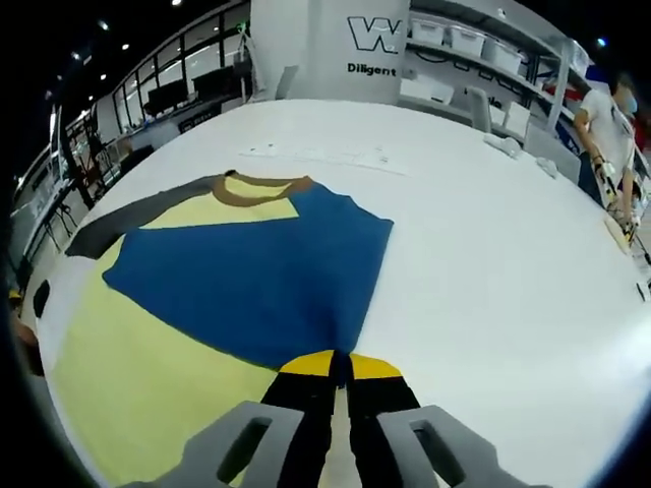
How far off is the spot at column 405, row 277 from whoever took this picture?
16.5 centimeters
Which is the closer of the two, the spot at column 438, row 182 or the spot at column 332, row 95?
The spot at column 438, row 182
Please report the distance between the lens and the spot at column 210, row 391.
10.0 centimeters
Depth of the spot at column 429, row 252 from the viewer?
18.3 centimeters
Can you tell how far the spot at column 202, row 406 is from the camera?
9.3 centimeters
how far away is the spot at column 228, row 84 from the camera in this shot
173.9 centimeters
